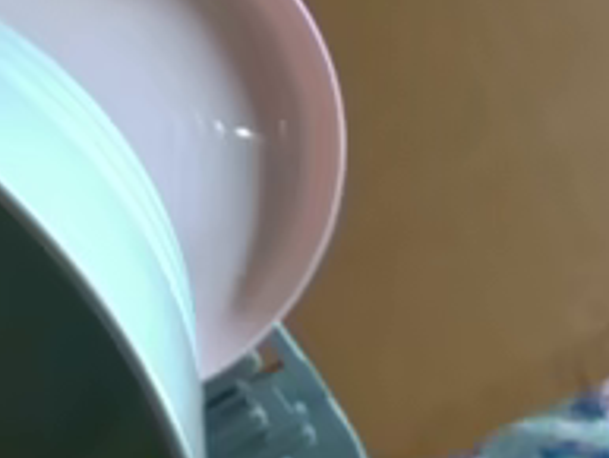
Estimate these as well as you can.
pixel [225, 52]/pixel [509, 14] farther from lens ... pixel [509, 14]
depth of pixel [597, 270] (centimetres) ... 88.7
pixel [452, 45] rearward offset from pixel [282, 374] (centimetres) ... 23.0
